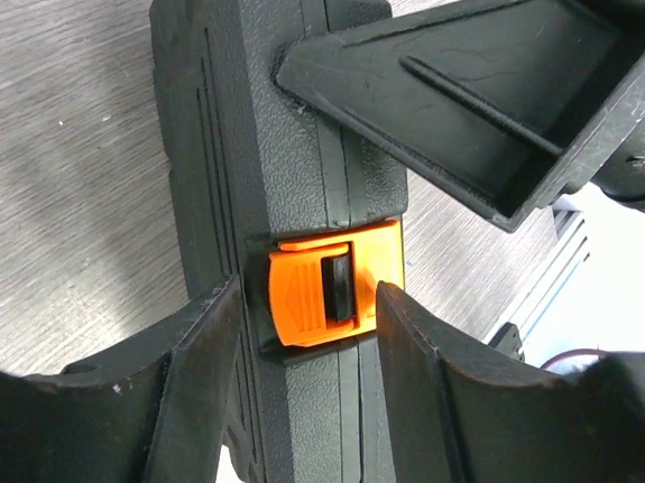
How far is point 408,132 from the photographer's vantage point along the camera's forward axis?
12.5cm

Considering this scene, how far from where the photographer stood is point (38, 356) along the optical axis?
0.222 meters

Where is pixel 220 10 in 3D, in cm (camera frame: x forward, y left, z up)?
(12.5, 2.9, 6.7)

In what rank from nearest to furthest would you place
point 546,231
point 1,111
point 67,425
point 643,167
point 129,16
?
point 67,425 → point 643,167 → point 1,111 → point 129,16 → point 546,231

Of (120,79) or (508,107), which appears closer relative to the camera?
(508,107)

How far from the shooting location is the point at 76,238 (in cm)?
22.5

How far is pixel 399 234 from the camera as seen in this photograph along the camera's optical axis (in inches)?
6.20

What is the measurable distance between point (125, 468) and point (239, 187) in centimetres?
8.9

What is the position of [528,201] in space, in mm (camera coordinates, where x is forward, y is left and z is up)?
(115, -54, 11)

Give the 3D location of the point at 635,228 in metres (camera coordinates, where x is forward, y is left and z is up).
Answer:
(0.581, -0.412, 0.018)

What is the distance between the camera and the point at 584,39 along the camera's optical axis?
111 millimetres

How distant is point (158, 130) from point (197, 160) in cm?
8.6

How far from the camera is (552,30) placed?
11.1 centimetres

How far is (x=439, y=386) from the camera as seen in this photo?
2.87 inches

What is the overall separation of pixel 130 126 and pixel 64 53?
45 millimetres

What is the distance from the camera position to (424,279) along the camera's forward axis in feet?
1.358

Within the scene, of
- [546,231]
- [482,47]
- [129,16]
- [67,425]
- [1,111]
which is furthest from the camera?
[546,231]

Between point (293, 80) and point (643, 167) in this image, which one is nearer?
point (293, 80)

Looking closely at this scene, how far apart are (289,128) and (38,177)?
0.152 metres

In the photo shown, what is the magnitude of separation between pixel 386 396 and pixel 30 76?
0.214 m

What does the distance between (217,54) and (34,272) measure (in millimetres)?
160

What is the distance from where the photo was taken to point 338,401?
15.7cm
